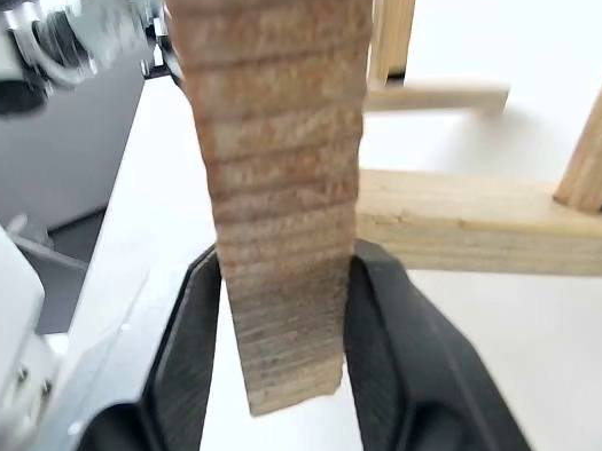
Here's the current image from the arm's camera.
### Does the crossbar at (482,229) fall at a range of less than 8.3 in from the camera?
Yes.

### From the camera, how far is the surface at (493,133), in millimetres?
It's roughly 275 mm from the lens.

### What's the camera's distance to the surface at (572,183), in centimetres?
12.9 cm or so.

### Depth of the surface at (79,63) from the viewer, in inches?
Somewhere near 13.4 in.

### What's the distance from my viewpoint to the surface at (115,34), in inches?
13.3 in or so.

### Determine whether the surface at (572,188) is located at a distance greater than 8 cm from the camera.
Yes.

